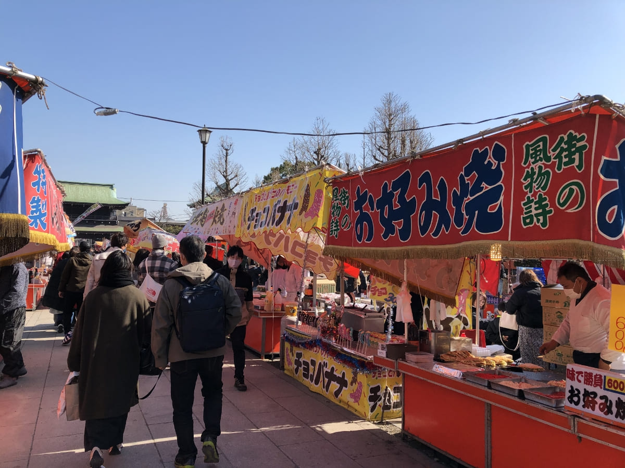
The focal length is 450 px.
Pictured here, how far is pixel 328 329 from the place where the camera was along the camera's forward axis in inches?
251

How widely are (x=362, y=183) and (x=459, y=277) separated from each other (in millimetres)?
1706

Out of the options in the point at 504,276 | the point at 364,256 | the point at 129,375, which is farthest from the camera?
the point at 504,276

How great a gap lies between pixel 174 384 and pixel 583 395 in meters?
3.09

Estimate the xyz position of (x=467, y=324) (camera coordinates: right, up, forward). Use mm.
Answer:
(2808, -1642, 8203)

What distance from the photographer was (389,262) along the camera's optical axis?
6332mm

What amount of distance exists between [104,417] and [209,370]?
89 cm

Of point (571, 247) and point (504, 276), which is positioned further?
point (504, 276)

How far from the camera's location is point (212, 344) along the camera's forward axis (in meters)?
3.75

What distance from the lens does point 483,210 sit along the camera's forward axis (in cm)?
384

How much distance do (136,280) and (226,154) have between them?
21498 millimetres

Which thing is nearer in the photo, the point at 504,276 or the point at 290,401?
the point at 290,401

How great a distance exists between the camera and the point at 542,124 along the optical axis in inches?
138

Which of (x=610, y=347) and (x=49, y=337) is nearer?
(x=610, y=347)

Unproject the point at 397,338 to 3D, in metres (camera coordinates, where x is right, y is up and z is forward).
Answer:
(1.10, -1.35, 5.86)

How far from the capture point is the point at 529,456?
344 cm

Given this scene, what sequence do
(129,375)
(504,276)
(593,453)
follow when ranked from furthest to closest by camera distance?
(504,276) → (129,375) → (593,453)

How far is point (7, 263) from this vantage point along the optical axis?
14.4 feet

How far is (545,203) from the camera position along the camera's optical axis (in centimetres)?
331

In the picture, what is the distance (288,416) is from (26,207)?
3.61m

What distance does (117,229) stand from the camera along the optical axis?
130 ft

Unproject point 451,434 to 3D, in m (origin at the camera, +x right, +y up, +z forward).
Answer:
(1.27, -1.84, 4.16)

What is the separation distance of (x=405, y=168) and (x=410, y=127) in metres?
21.9
